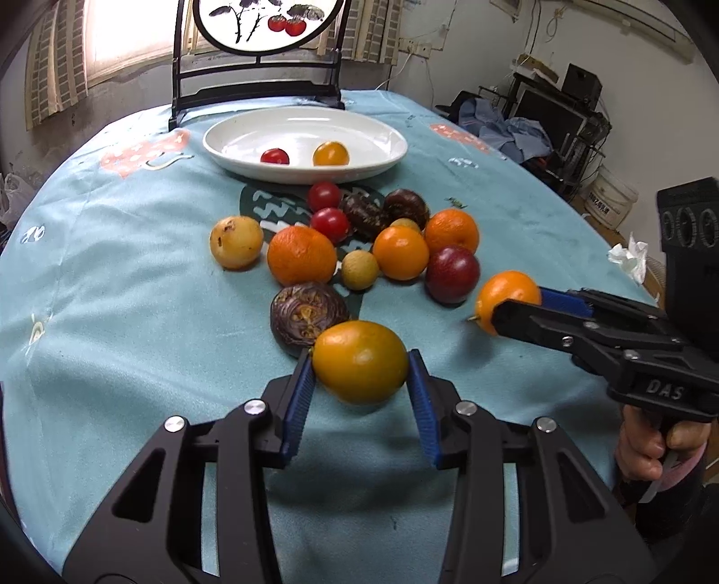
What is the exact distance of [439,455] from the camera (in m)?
0.063

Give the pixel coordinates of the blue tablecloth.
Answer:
(113, 315)

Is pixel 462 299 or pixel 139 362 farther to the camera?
pixel 462 299

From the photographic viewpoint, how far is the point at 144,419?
0.093 m

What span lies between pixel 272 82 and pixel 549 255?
1.931 ft

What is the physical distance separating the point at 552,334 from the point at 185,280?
0.216 metres

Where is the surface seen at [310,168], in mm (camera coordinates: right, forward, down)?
(-42, 219, -99)

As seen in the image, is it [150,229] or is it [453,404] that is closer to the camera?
[453,404]

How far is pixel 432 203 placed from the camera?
28.0 cm

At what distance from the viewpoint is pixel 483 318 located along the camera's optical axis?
0.131 m

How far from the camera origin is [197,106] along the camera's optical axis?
400 millimetres

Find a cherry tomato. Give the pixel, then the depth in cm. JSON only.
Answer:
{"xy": [274, 156], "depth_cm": 24.0}

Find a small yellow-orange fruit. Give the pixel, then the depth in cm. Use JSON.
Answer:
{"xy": [330, 154], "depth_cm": 24.6}

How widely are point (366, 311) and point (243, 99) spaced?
53.9cm

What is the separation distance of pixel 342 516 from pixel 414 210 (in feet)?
0.690

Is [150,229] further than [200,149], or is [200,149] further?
[200,149]

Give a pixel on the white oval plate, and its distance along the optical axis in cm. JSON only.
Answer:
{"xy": [387, 135], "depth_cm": 35.2}

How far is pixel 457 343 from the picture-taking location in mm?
166

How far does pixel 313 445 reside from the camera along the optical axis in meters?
0.110

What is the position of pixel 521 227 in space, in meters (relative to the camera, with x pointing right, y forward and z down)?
(0.192, 0.284, -0.068)

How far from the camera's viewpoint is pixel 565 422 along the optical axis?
0.125m
